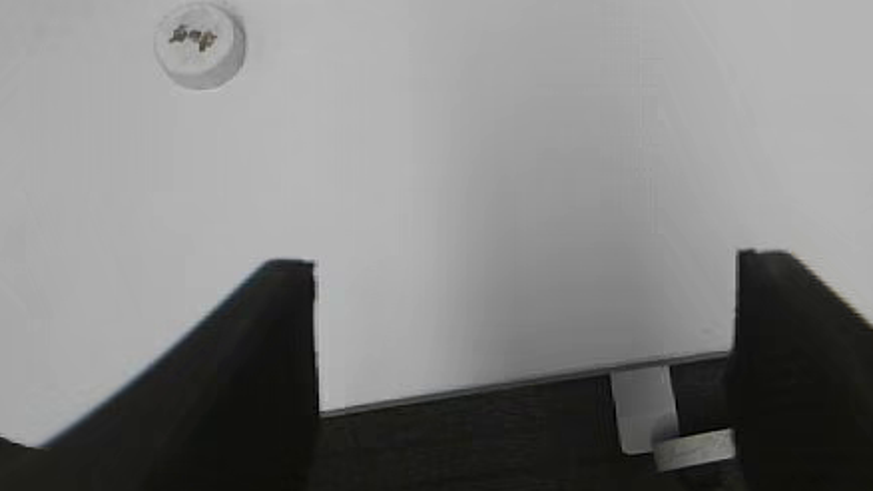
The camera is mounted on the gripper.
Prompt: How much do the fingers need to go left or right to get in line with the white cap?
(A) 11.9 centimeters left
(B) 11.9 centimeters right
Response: (A) 11.9 centimeters left

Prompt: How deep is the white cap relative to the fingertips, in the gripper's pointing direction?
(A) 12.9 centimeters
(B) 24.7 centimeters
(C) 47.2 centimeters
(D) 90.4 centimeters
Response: (B) 24.7 centimeters

